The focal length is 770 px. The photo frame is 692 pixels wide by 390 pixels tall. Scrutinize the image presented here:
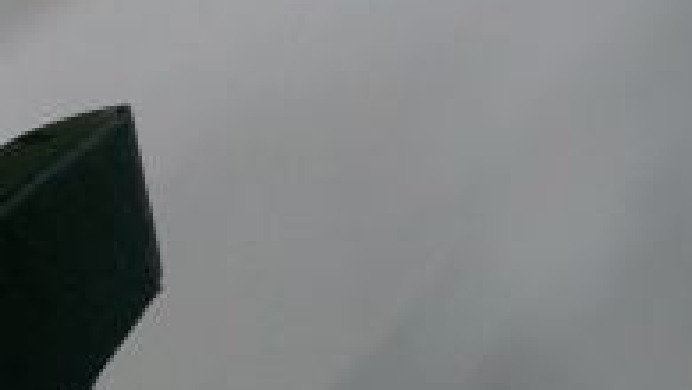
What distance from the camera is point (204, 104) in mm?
180

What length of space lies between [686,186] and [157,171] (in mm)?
112

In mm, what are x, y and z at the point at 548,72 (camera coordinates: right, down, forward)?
(46, -28, 171)

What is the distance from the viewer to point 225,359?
0.488ft

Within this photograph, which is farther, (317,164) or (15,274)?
(317,164)

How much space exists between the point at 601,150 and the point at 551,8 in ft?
0.137

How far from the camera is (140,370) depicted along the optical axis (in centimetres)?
15.0

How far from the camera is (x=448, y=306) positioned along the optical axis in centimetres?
14.7

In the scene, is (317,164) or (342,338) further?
(317,164)

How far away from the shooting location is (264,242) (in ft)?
0.526

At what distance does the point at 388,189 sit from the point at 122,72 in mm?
72

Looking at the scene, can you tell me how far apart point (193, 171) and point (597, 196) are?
8.6cm

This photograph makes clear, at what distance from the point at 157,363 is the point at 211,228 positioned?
1.12 inches

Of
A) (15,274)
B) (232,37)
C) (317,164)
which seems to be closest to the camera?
(15,274)

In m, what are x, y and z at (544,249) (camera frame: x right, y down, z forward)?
(0.039, 0.011, 0.149)

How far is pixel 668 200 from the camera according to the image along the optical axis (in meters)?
0.150

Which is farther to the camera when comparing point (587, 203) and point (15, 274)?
point (587, 203)

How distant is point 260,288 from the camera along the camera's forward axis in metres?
0.155

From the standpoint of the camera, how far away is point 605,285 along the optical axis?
5.66 inches

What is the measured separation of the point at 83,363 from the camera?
0.285ft

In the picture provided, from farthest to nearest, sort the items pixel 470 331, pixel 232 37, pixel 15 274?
pixel 232 37
pixel 470 331
pixel 15 274

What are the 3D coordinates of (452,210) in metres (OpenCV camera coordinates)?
(0.022, 0.003, 0.157)
